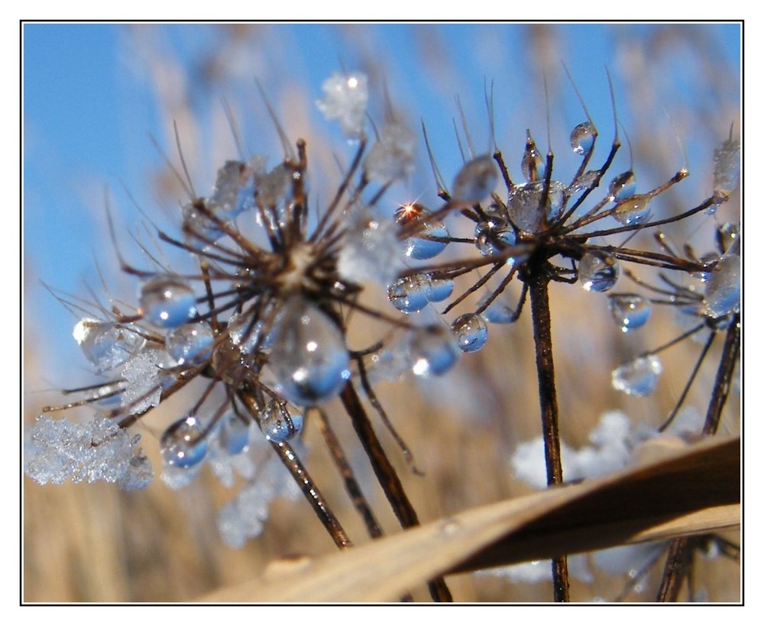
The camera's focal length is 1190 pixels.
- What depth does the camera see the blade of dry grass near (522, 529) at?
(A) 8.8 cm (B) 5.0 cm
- (B) 5.0 cm
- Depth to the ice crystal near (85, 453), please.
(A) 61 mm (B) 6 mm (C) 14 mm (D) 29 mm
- (A) 61 mm
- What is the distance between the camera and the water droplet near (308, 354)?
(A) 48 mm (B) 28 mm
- (A) 48 mm
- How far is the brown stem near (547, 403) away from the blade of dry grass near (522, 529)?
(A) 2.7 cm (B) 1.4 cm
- (B) 1.4 cm
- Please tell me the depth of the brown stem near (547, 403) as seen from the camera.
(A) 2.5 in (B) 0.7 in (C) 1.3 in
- (A) 2.5 in
